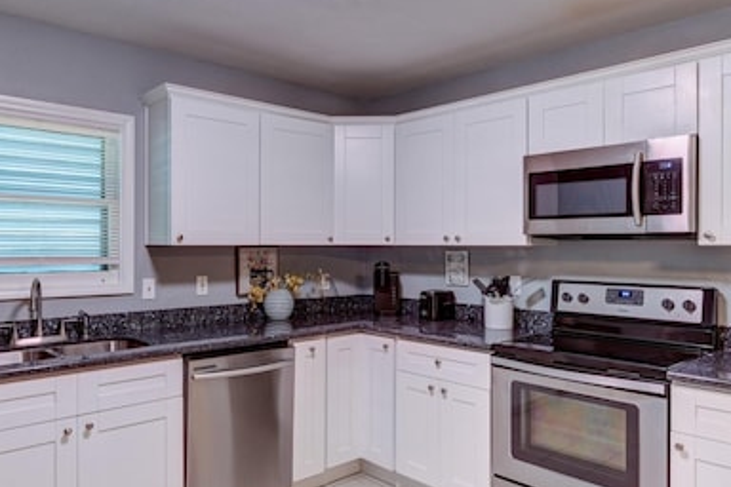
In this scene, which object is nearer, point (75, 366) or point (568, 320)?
point (75, 366)

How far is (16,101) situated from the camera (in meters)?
2.74

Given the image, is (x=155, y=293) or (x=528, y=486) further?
(x=155, y=293)

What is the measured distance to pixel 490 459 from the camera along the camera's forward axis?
2.88 m

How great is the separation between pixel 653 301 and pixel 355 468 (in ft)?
6.45

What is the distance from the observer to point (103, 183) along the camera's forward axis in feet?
10.2

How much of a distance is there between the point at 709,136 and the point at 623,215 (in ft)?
1.53

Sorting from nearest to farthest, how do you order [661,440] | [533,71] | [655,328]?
[661,440], [655,328], [533,71]

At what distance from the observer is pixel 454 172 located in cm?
344

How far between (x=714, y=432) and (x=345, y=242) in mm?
2255

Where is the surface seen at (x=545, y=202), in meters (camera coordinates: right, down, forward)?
(0.91, -0.21, 3.00)

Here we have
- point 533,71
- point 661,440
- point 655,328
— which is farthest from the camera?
point 533,71

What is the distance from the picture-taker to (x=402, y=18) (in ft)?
9.43

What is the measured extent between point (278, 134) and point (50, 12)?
1.34 m

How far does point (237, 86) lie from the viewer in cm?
368

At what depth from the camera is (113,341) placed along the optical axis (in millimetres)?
2990

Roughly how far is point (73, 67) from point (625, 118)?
276cm

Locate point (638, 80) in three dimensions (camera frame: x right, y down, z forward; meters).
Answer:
(1.24, -0.74, 2.72)

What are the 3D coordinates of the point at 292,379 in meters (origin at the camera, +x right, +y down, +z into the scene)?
(-0.40, 0.74, 3.14)

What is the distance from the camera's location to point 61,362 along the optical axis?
7.70 feet

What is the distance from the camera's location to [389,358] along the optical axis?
11.1 ft

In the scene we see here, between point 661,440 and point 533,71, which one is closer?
point 661,440

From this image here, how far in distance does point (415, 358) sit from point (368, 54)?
1781 millimetres
